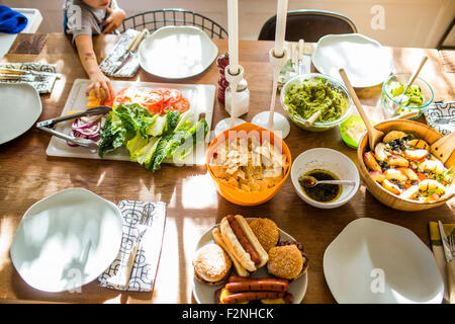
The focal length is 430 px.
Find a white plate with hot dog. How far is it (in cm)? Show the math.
Pixel: (261, 272)
Opposite edges: (193, 276), (307, 276)
Span in pixels = 307 - 193 = 114 px
Real span ~ 24.6 cm
Depth = focal length * real span / span in pixels = 430 * 24.6 / 114 = 92.8 cm
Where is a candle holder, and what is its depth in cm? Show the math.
Pixel: (271, 114)
Opposite edges: (272, 131), (274, 49)
Span in pixels = sqrt((274 - 272)**2 + (131 - 49)**2) = 82 px
Real span ~ 22.7 cm
Depth = focal length * real span / span in pixels = 430 * 22.7 / 82 = 119.0 cm
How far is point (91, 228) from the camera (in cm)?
103.0
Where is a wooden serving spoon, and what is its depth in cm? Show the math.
Pixel: (370, 129)
Opposite edges: (340, 69), (376, 143)
Span in pixels = sqrt((376 - 340)**2 + (143 - 69)**2) = 82 px
Real span ~ 20.2 cm
Depth = focal length * real span / span in pixels = 430 * 20.2 / 82 = 105.9 cm
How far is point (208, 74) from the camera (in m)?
1.349
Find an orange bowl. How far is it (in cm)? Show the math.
Pixel: (238, 192)
Opposite edges: (246, 205), (250, 124)
Span in pixels = sqrt((250 - 246)**2 + (205 - 124)**2) = 81 px
Real span ~ 19.0 cm
Depth = focal length * real span / span in pixels = 430 * 19.0 / 81 = 100.9 cm
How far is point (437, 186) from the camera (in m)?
0.986
